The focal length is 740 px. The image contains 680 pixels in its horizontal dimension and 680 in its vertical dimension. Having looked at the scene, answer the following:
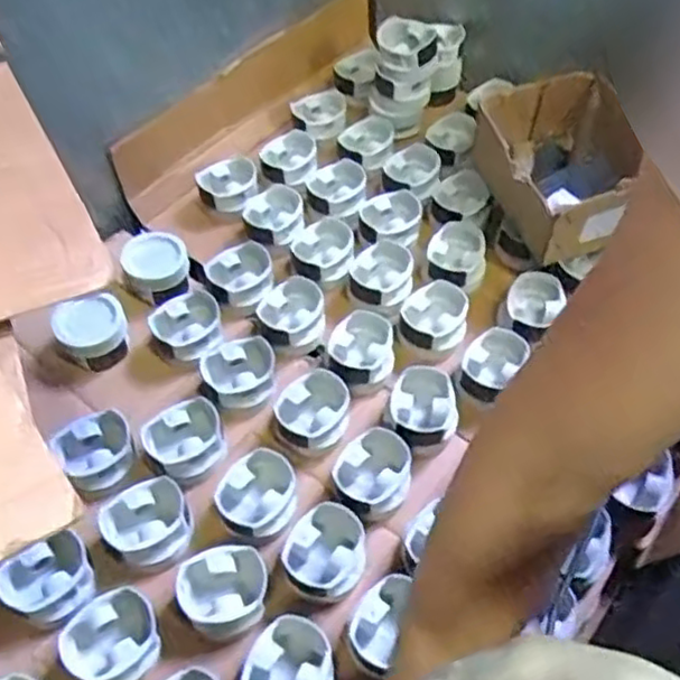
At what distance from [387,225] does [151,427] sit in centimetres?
37.0

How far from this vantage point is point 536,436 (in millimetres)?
340

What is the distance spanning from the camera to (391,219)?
0.893 m

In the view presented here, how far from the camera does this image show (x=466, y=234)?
0.864m

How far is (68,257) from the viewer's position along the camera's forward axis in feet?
1.376

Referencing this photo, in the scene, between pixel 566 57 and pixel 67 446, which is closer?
pixel 67 446

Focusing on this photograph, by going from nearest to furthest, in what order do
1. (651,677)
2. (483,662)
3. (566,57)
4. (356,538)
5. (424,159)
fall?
1. (651,677)
2. (483,662)
3. (356,538)
4. (424,159)
5. (566,57)

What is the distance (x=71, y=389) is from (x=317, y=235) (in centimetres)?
32.8

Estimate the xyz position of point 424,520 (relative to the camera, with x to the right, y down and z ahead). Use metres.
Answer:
(0.075, 0.161, 0.660)

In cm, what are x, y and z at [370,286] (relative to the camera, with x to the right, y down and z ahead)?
(3.5, -6.2, 84.5)

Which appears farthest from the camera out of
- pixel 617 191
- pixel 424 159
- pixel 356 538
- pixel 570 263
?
pixel 424 159

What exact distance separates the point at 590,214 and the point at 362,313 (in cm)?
26.3

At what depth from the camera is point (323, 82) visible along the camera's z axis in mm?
1100

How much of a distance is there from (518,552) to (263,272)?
0.524m

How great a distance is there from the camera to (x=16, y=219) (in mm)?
435

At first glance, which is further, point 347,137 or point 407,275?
point 347,137

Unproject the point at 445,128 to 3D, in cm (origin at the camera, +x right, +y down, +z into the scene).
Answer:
(13.9, -28.0, 97.4)

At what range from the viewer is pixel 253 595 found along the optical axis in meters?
0.656

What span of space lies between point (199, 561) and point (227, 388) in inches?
7.05

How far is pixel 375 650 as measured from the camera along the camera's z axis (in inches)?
24.58

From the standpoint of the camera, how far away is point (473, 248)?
85.8cm

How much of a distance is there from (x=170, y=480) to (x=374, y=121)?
56.1 centimetres

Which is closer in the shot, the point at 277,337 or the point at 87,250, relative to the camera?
the point at 87,250
